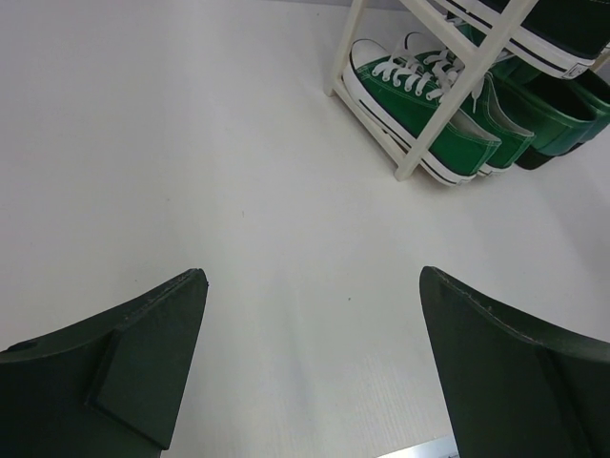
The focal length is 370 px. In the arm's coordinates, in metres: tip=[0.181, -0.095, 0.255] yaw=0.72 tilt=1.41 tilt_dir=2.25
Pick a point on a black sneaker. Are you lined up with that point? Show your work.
Black sneaker: pixel (562, 37)
Going straight down, the gripper lands at: (258, 377)
Gap right in the image ≈ 0.235 m
Gap up in the image ≈ 0.261 m
Image right, in the arm's axes = (cos(yaw), sin(yaw)) = (cos(0.72), sin(0.72)) = (0.752, 0.659)
Image up, in the arm's axes = (-sin(yaw), cos(yaw)) = (-0.659, 0.752)
Move = gap right × image right + gap up × image up = 0.235 × (0.752, 0.659) + 0.261 × (-0.659, 0.752) = (0.005, 0.351) m
New position = tip + move = (0.181, -0.095) + (0.005, 0.351) = (0.186, 0.256) m
Length of the move = √(0.005² + 0.351²) = 0.351 m
Lined up (within 0.02 m)? 0.351 ≥ 0.02, so no
